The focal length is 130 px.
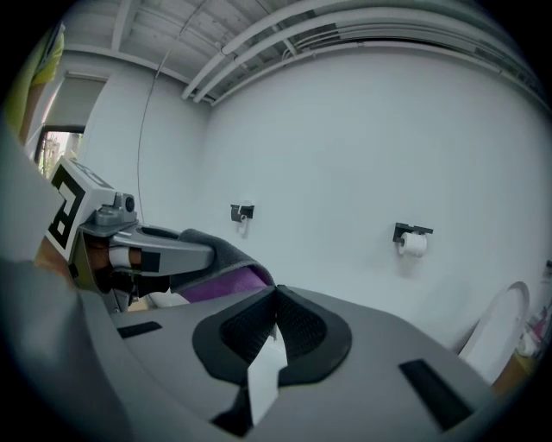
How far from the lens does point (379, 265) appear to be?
1.849 ft

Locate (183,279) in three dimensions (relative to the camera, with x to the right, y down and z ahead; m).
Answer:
(-0.105, 0.064, 0.122)

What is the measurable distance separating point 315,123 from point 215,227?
4.320 feet

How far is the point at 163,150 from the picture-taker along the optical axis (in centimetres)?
116.0

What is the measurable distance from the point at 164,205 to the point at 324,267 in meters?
1.820

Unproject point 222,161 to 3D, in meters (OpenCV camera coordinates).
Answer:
(-0.588, -0.655, 1.267)

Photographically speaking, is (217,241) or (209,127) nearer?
(217,241)

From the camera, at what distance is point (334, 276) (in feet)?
2.283

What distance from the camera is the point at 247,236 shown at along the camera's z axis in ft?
3.523

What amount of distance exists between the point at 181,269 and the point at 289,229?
76.9 cm

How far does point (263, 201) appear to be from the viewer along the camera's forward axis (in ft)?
3.180

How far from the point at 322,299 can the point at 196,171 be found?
2.017 metres

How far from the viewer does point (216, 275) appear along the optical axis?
0.125 metres

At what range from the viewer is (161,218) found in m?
1.287

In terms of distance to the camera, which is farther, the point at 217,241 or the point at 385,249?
the point at 385,249

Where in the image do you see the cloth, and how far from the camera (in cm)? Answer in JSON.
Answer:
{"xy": [226, 268], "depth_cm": 12.3}

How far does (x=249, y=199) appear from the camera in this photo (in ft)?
3.430

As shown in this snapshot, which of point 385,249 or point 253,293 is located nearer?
point 253,293
